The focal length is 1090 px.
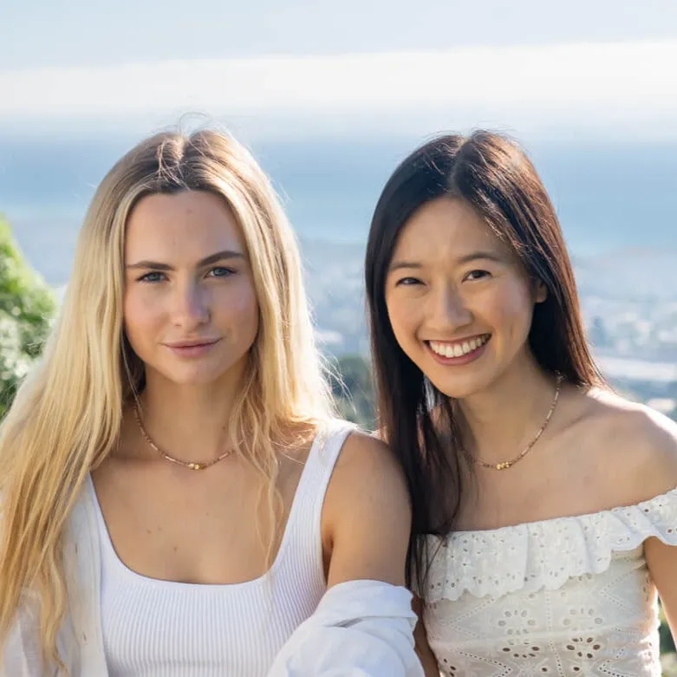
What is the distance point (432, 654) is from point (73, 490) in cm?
94

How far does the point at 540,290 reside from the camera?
243 cm

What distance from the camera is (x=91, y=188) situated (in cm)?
257

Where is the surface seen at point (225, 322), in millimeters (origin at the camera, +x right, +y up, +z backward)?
(-242, 33, -2338)

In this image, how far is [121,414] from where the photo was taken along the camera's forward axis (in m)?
2.56

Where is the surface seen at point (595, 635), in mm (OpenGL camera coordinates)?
(555, -643, -2359)

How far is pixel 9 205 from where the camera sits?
41.6ft

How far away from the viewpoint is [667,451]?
2377mm

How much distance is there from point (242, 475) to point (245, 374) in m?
0.24

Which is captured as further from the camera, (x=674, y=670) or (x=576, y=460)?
(x=674, y=670)

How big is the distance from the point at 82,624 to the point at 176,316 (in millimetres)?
703

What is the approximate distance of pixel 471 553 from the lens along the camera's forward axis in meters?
2.45

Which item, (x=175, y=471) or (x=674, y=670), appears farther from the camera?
(x=674, y=670)

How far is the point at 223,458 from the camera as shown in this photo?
100 inches

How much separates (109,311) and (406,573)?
0.91m

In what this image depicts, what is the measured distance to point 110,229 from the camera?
2.37m

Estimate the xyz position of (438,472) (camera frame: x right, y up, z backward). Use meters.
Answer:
(0.24, -0.32, -2.57)

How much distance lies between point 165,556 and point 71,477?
287 mm

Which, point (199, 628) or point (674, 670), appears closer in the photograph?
point (199, 628)

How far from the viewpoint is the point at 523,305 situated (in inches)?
93.0

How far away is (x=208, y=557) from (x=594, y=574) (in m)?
0.84
